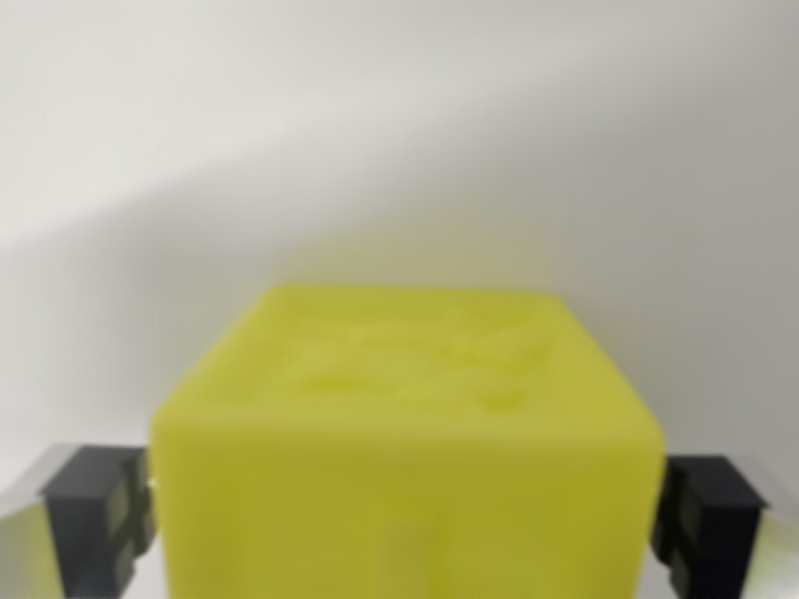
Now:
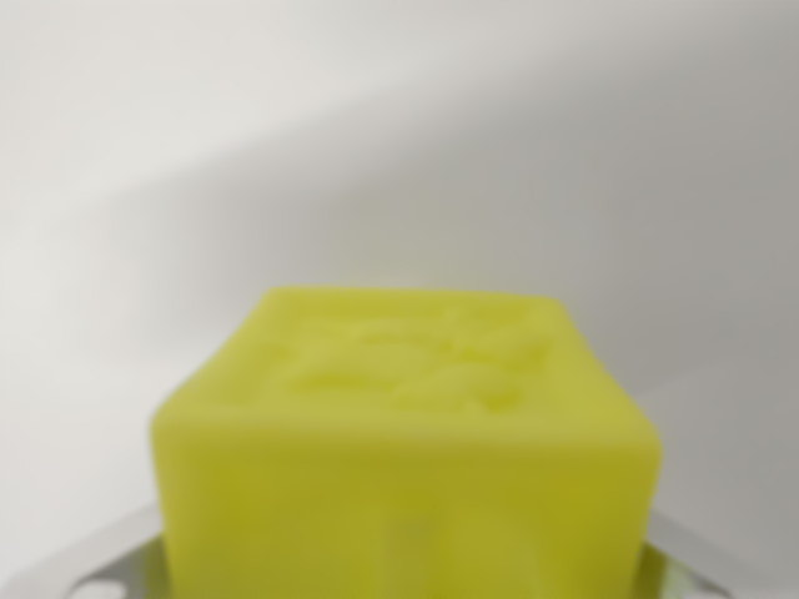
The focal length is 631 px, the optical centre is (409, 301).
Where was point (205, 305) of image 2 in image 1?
[141, 362]
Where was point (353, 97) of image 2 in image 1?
[334, 90]
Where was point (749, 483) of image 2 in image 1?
out of view
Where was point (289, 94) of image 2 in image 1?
[246, 84]
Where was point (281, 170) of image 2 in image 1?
[238, 186]
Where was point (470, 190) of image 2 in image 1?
[489, 213]
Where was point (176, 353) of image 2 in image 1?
[106, 423]
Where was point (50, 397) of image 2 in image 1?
out of view
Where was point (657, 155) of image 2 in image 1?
[740, 166]
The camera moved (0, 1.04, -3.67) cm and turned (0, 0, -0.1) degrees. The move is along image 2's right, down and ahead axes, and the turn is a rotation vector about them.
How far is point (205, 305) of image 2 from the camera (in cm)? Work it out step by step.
Match in image 1: (141, 362)
Lens distortion: small
Corrected for the turn = (141, 362) rotated by (0, 0, 0.1) degrees = (141, 362)
Shift in x = 141 - 205 = -64 px
Pixels from centre = 141 - 409 = -268 px
Depth = (focal length * move right - pixels from centre * move ahead) / shift = (631 * 0 - (-268) * (-3.67)) / (-64) = (0 - 983.56) / (-64) = -983.56 / (-64) = 15.4 cm
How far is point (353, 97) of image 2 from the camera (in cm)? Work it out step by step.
Match in image 1: (334, 90)
Lens distortion: small
Corrected for the turn = (334, 90) rotated by (0, 0, 0.1) degrees = (334, 90)
Shift in x = 334 - 353 = -19 px
Pixels from centre = 334 - 409 = -75 px
Depth = (focal length * move right - pixels from centre * move ahead) / shift = (631 * 0 - (-75) * (-3.67)) / (-19) = (0 - 275.25) / (-19) = -275.25 / (-19) = 14.5 cm
